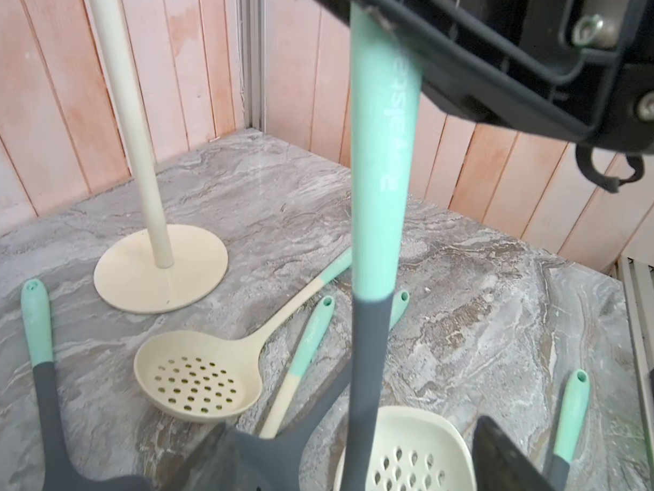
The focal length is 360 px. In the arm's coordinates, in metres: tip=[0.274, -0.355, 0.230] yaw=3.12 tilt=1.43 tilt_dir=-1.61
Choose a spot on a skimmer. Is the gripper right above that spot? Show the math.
Skimmer: at (378, 150)
Going straight down, the gripper lands: below the picture
Gap right in the picture ≈ -0.002 m
Gap up in the picture ≈ 0.033 m
Picture right, in the arm's axes = (cos(yaw), sin(yaw)) = (cos(3.12), sin(3.12)) = (-1.000, 0.022)
Picture up, in the arm's axes = (-sin(yaw), cos(yaw)) = (-0.022, -1.000)
Move = gap right × picture right + gap up × picture up = -0.002 × (-1.000, 0.022) + 0.033 × (-0.022, -1.000) = (0.001, -0.033) m
Target = tip + move = (0.274, -0.355) + (0.001, -0.033) = (0.275, -0.388) m
Length of the move = √(0.001² + (-0.033)²) = 0.033 m
Lined up (within 0.02 m)? 0.033 ≥ 0.02, so no
